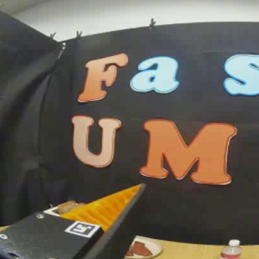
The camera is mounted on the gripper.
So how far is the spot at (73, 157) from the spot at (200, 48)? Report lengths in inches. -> Around 37.1 in.
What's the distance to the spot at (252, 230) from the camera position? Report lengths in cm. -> Around 50.2 cm.
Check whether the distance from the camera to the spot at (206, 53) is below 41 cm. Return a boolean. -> False
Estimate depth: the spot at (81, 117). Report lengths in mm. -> Around 1032 mm.
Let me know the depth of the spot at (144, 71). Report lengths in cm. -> Around 86.0 cm.
